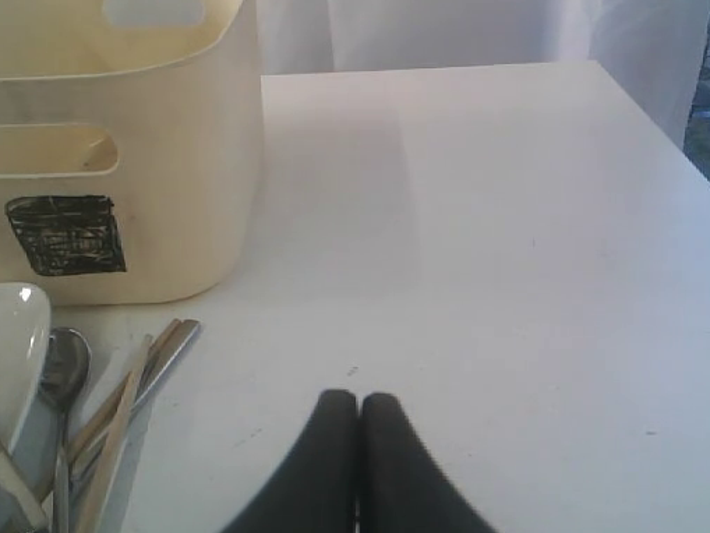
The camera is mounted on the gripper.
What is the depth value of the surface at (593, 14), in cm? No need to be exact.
70 cm
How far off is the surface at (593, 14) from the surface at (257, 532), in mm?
728 mm
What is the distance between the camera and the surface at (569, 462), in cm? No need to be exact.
29 cm
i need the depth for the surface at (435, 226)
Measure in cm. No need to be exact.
45 cm
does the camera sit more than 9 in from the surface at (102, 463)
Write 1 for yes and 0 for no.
1
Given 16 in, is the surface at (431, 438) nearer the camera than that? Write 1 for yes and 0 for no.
1
